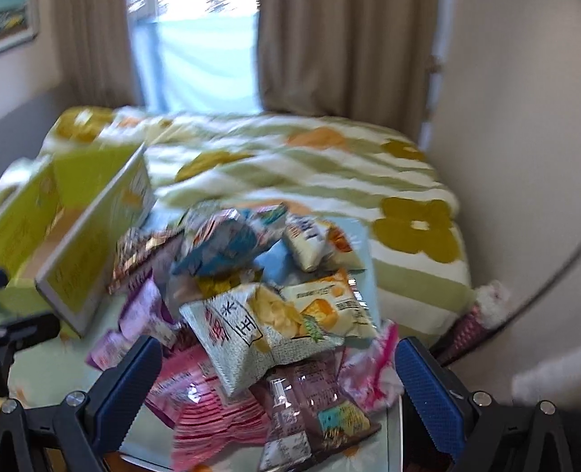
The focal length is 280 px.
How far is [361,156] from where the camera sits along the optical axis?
39.07 inches

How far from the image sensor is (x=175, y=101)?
1503 millimetres

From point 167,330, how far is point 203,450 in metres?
0.120

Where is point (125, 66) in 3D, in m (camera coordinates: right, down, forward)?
(-0.899, -0.981, 1.136)

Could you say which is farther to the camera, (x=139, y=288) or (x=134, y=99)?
(x=134, y=99)

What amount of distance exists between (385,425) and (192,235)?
0.319 metres

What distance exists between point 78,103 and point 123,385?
75.97 inches

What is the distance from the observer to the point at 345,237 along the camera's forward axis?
0.371 metres

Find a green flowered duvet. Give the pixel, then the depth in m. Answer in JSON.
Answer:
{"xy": [321, 169], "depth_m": 0.917}

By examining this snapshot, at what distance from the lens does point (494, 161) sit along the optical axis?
2.469ft

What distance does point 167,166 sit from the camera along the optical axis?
3.083 ft

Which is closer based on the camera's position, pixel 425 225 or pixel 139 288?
pixel 139 288

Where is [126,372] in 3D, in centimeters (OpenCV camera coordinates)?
(-5.7, 4.7, 7.6)

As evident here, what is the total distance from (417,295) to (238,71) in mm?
1458

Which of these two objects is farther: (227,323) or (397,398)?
(397,398)

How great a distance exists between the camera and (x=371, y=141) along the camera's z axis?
1096 millimetres

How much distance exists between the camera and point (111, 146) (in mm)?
414

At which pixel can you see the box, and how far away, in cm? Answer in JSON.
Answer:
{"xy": [64, 241], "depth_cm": 23.9}

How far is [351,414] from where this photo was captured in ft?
0.619

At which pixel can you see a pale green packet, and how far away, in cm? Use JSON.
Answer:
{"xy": [240, 336], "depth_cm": 19.6}
